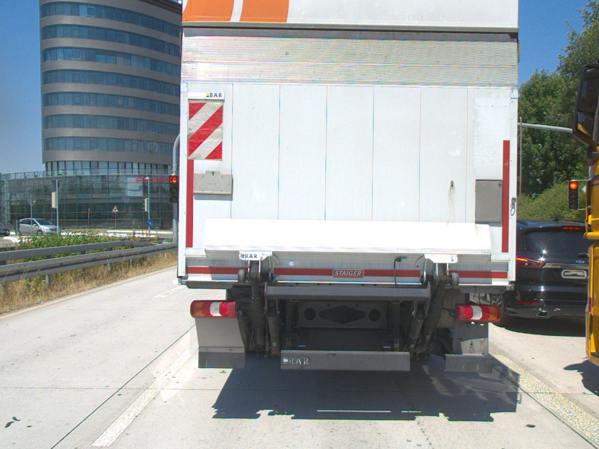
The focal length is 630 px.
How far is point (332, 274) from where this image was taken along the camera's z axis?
4.64 metres

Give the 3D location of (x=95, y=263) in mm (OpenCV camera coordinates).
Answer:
(-5128, 929, 15946)

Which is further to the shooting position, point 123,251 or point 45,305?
point 123,251

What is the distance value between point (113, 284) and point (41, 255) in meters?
2.17

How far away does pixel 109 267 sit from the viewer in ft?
60.2

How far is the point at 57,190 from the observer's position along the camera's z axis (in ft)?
160

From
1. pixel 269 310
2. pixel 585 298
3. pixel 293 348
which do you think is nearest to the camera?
pixel 293 348

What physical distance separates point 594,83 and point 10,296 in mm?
10188

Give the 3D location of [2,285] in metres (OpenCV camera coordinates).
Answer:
(-5.46, 1.07, 11.68)

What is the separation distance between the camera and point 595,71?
18.0 feet

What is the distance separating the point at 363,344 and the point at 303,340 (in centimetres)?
51

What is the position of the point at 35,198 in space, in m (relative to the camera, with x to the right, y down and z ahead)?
(-16.40, -1.57, 39.38)

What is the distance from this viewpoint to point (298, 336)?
5072 millimetres

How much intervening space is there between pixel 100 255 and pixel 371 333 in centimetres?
1251

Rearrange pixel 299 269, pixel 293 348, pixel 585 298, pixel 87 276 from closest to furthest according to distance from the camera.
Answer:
pixel 299 269 < pixel 293 348 < pixel 585 298 < pixel 87 276

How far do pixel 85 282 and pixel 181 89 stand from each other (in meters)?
11.5

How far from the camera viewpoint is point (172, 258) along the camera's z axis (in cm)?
2390

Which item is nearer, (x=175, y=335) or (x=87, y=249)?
(x=175, y=335)

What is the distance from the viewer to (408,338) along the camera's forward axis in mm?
5137

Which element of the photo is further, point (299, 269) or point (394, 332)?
point (394, 332)

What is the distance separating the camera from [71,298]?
12.7 metres

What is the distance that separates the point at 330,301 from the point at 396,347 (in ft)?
2.09

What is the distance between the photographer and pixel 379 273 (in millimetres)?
4616
